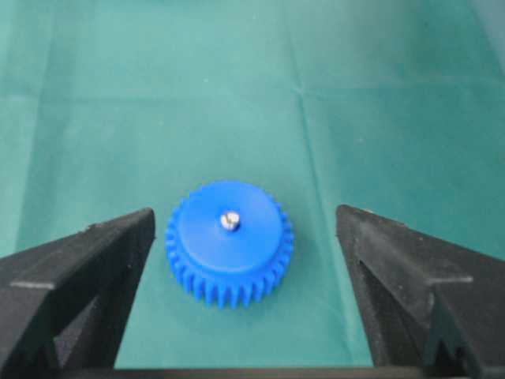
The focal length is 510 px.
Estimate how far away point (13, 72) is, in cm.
47.0
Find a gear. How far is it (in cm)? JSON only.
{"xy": [230, 253], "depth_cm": 34.6}
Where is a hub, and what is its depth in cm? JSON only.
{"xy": [230, 220], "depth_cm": 35.4}
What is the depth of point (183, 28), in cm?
51.8
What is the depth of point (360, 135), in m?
0.460
